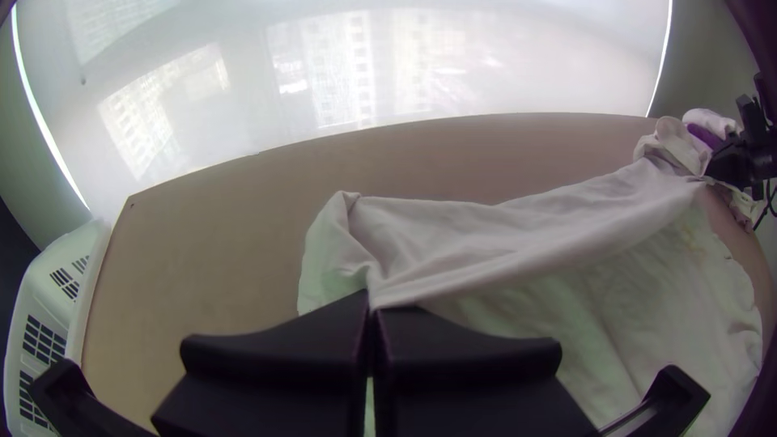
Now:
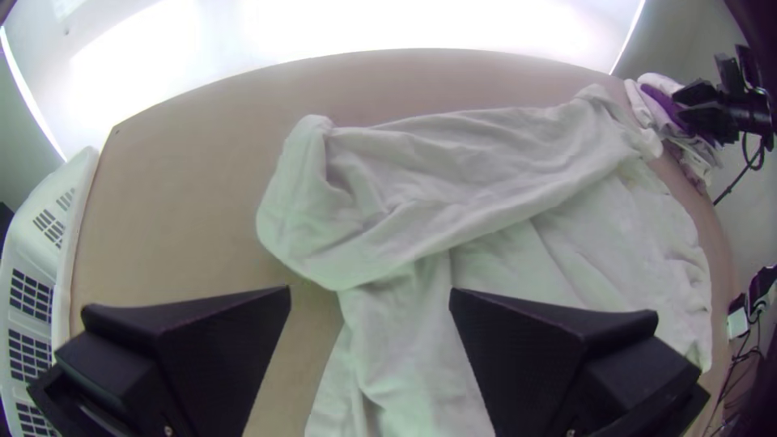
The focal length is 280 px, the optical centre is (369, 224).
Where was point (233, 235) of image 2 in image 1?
hidden
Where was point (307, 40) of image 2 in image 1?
[347, 111]
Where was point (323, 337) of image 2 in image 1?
out of view
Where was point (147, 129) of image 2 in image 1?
[166, 212]
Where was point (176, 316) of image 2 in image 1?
on the gripper
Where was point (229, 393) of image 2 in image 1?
on the gripper
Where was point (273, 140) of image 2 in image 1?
[311, 252]
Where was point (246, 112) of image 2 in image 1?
[278, 208]
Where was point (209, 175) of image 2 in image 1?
[232, 292]
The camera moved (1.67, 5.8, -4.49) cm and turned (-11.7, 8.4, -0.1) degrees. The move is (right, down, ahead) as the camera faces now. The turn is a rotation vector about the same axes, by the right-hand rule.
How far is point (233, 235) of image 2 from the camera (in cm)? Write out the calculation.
Same point in image 1: hidden, so can't triangulate
Estimated depth: about 19.2 cm
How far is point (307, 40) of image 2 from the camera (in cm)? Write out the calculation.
Same point in image 1: (347, 111)
Lens distortion: too large to triangulate
Estimated depth: about 33.1 cm
